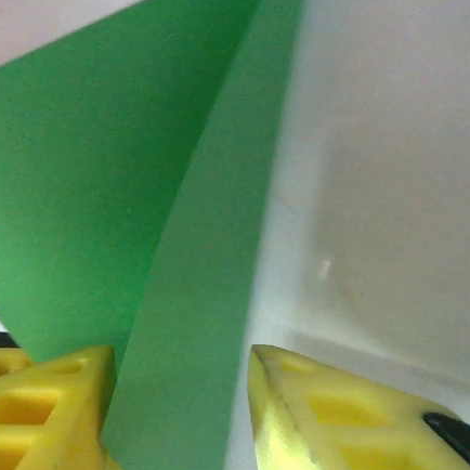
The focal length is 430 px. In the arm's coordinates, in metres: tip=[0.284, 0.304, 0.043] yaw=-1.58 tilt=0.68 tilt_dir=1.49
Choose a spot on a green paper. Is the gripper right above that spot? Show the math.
Green paper: pixel (170, 414)
Spot straight below the gripper: (210, 341)
Gap right in the picture ≈ -0.002 m
Gap up in the picture ≈ -0.014 m
Picture right, in the arm's axes = (cos(yaw), sin(yaw)) = (cos(-1.58), sin(-1.58)) = (-0.009, -1.000)
Picture up, in the arm's axes = (-sin(yaw), cos(yaw)) = (1.000, -0.009)
Move = gap right × picture right + gap up × picture up = -0.002 × (-0.009, -1.000) + (-0.014) × (1.000, -0.009) = (-0.014, 0.002) m
Goal = tip + move = (0.284, 0.304) + (-0.014, 0.002) = (0.270, 0.306) m
Length of the move = √((-0.014)² + 0.002²) = 0.014 m
Lined up (within 0.02 m)? 0.014 < 0.02, so yes
